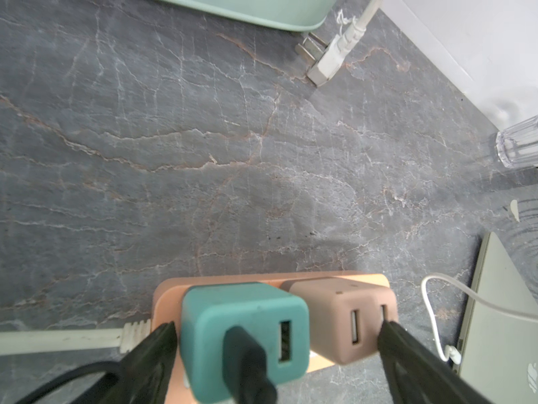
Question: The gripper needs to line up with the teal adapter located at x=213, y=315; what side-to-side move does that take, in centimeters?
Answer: My estimate is 2.0 cm to the left.

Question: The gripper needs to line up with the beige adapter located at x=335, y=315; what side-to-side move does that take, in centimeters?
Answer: My estimate is 2.4 cm to the right.

